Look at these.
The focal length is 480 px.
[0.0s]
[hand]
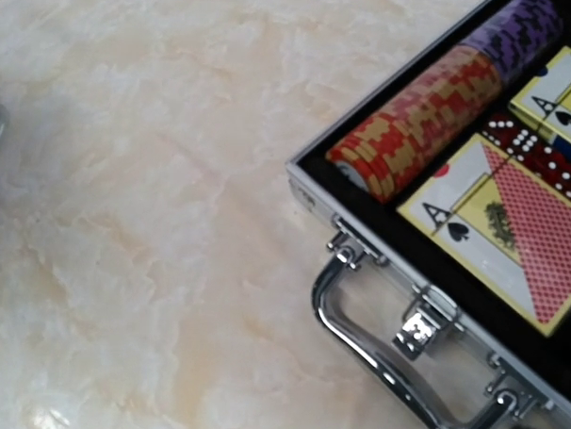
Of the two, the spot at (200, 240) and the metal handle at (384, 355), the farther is the spot at (200, 240).
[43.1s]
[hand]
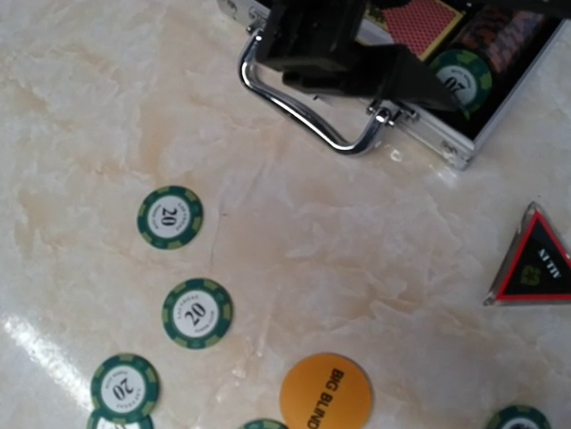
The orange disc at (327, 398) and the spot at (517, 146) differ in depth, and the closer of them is the orange disc at (327, 398).
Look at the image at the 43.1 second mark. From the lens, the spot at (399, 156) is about 289 millimeters away.
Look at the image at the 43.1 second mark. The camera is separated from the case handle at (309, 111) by 297 millimeters.
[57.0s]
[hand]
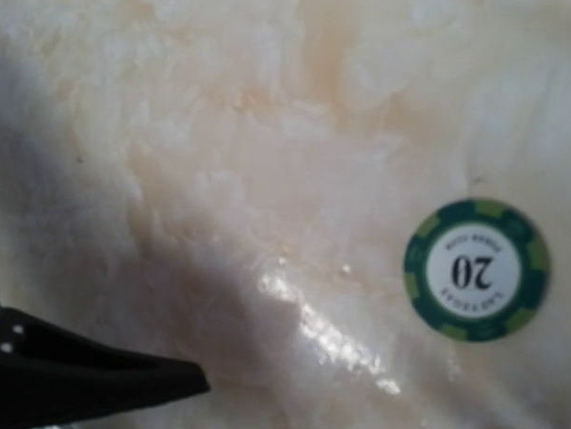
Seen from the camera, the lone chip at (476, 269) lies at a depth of 128 millimeters.
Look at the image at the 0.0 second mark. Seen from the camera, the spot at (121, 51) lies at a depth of 354 millimeters.
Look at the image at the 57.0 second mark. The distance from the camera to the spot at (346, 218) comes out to 151 millimeters.
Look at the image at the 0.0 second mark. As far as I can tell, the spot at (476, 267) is 207 millimeters from the camera.
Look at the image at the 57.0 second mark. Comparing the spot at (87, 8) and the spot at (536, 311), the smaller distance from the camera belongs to the spot at (536, 311).
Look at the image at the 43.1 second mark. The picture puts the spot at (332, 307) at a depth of 264 millimeters.
